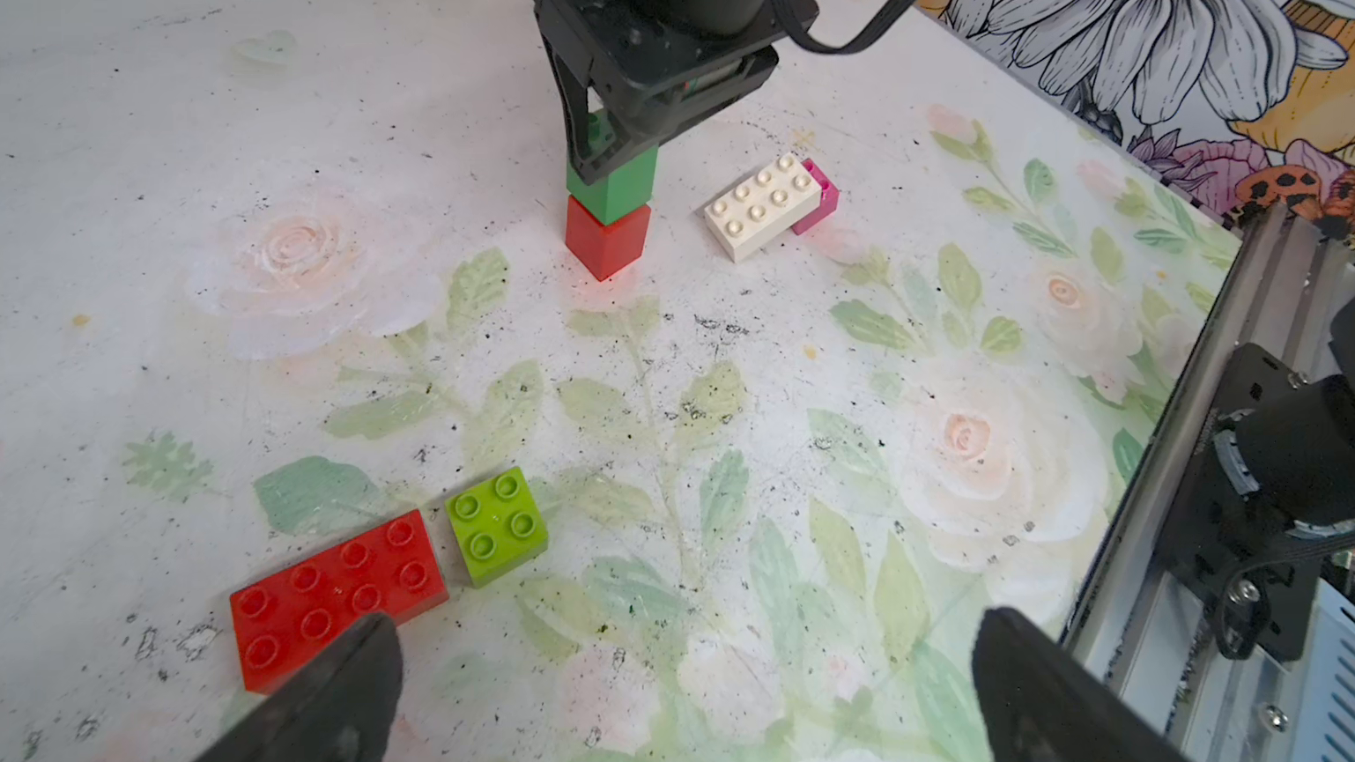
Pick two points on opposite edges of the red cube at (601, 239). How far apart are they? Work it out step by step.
Real size ≈ 4.1 cm
Edge pixels: (566, 235), (643, 245)
Apparent size = √((643 - 566)² + (245 - 235)²) = 78 px
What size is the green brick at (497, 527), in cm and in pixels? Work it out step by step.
Real size ≈ 3.3 cm
Edge pixels: (478, 485), (515, 565)
Apparent size = √((515 - 478)² + (565 - 485)²) = 88 px
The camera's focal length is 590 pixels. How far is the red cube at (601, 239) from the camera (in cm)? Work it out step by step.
Distance = focal length · real size / apparent size = 590 · 4.1 / 78 = 31.0 cm
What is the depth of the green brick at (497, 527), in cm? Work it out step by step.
Distance = focal length · real size / apparent size = 590 · 3.3 / 88 = 22.1 cm
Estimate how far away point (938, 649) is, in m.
0.258
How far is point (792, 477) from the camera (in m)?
0.287
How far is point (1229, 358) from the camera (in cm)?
39.2
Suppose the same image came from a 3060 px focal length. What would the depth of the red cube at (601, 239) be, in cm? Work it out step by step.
Distance = focal length · real size / apparent size = 3060 · 4.1 / 78 = 160.8 cm
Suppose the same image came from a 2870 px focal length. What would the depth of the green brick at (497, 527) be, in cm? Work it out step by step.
Distance = focal length · real size / apparent size = 2870 · 3.3 / 88 = 107.6 cm
